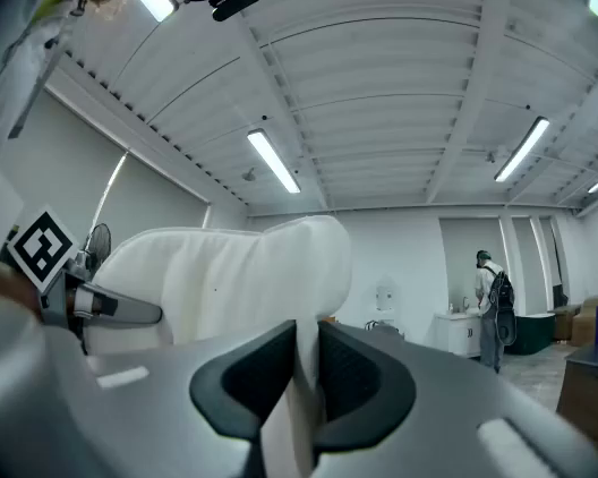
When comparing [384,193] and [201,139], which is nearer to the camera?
[201,139]

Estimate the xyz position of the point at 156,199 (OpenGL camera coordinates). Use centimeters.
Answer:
(-242.3, 65.3, -239.8)

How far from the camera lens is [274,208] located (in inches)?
160.67

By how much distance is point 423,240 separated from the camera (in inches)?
111.82

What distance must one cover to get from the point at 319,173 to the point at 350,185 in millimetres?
647

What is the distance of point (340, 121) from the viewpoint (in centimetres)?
179.5

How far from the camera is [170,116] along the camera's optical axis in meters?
1.72

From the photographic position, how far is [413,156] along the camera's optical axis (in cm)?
208.2

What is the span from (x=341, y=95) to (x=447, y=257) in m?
3.24

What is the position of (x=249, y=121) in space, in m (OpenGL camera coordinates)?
(-0.645, 1.508, -1.904)

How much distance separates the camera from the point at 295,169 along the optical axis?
2.78 metres

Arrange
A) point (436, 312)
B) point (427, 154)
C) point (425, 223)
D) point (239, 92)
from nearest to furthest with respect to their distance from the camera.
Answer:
point (239, 92), point (427, 154), point (436, 312), point (425, 223)

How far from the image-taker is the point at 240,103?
1640mm

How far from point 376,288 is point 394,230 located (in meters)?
1.23

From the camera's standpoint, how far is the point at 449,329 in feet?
6.13

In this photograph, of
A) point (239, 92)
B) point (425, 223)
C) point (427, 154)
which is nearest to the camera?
point (239, 92)

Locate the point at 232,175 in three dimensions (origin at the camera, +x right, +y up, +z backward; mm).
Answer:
(-1277, 1225, -3055)

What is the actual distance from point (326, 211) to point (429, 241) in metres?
2.23

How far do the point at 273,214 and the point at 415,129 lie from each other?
3266 millimetres

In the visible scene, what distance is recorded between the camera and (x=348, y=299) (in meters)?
3.03

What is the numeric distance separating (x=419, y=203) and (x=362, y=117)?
2153 millimetres

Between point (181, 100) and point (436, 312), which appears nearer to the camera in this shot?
point (181, 100)

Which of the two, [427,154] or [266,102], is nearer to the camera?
[266,102]
